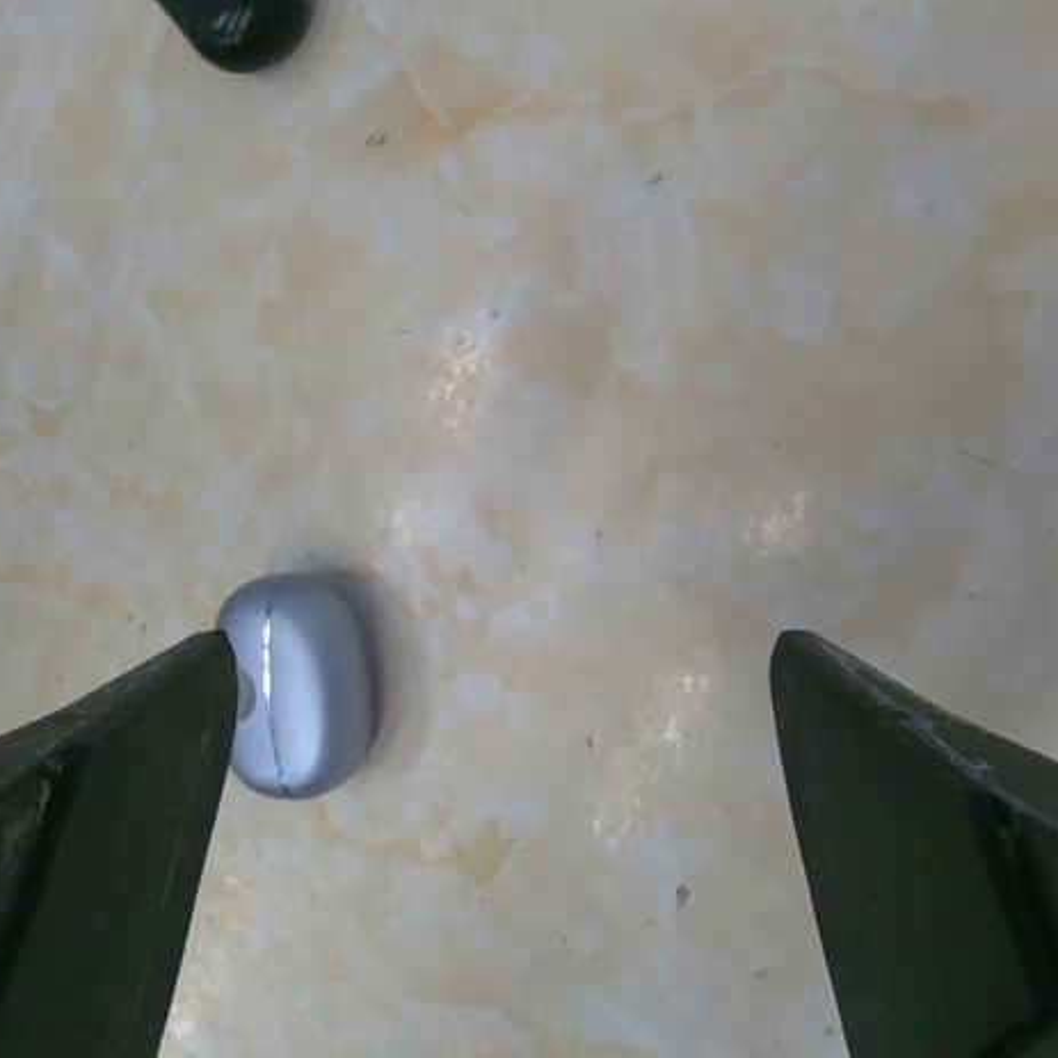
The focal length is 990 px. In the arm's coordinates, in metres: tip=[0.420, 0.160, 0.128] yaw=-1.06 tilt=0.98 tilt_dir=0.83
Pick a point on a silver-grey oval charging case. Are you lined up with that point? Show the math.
Silver-grey oval charging case: pixel (305, 732)
Going straight down, the gripper lands at: (689, 615)
Offset right in the image ≈ -0.101 m
Offset up in the image ≈ -0.034 m
Image right, in the arm's axes = (cos(yaw), sin(yaw)) = (cos(-1.06), sin(-1.06)) = (0.489, -0.872)
Image up, in the arm's axes = (-sin(yaw), cos(yaw)) = (0.872, 0.489)
Move = offset right · image right + offset up · image up = -0.101 · (0.489, -0.872) + (-0.034) · (0.872, 0.489) = (-0.079, 0.071) m
Target = tip + move = (0.420, 0.160) + (-0.079, 0.071) = (0.341, 0.231) m
Distance to move = √((-0.079)² + 0.071²) = 0.106 m
Lined up (within 0.02 m)? 0.106 ≥ 0.02, so no
